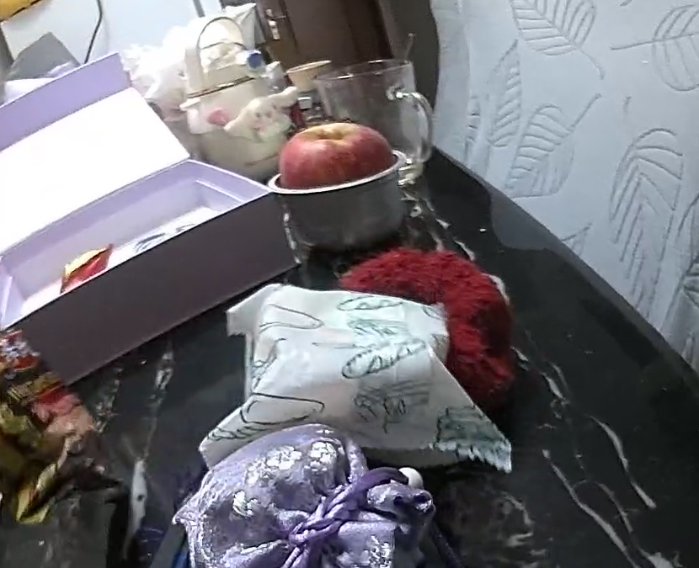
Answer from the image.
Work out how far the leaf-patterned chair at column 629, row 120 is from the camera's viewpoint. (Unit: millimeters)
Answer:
392 millimeters
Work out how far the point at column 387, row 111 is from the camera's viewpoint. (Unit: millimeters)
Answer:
417 millimeters
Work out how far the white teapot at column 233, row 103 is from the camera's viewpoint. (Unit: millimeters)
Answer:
499 millimeters
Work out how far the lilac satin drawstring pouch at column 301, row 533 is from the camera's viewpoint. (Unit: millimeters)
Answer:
89 millimeters
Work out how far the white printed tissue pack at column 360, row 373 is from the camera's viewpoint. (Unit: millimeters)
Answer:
134 millimeters
